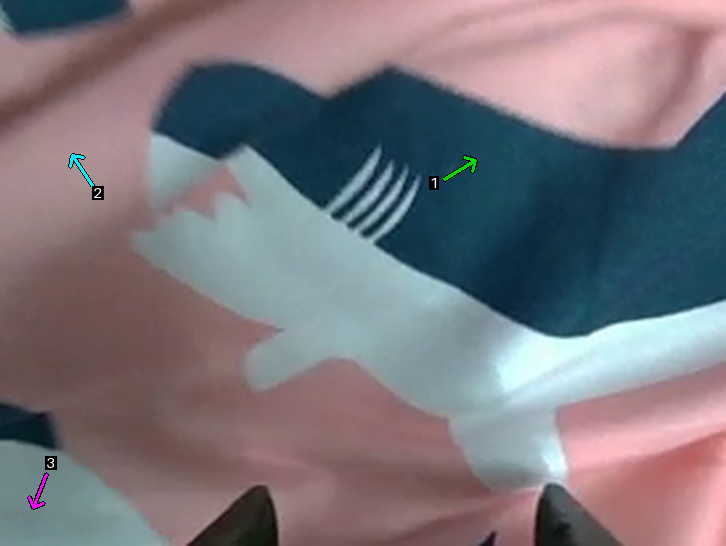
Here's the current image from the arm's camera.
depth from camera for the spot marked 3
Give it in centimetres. 15.6
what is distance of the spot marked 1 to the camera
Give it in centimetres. 16.1
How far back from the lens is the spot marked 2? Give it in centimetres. 15.0
